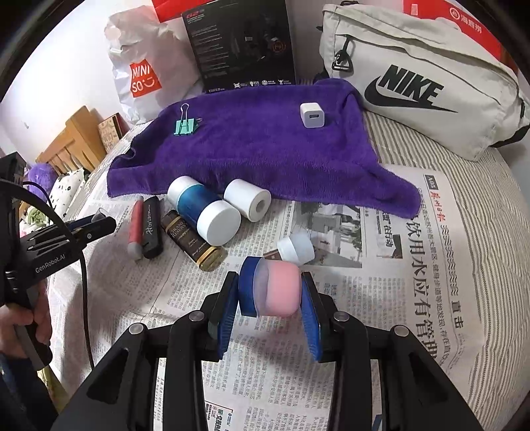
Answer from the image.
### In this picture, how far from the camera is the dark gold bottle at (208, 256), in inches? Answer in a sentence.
The distance from the camera to the dark gold bottle at (208, 256) is 6.2 in.

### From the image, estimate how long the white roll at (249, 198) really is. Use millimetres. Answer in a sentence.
The estimate for the length of the white roll at (249, 198) is 40 mm.

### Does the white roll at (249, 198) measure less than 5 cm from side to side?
Yes.

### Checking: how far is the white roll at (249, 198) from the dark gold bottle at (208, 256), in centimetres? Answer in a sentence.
Measured in 3D, the distance from the white roll at (249, 198) to the dark gold bottle at (208, 256) is 5.7 cm.

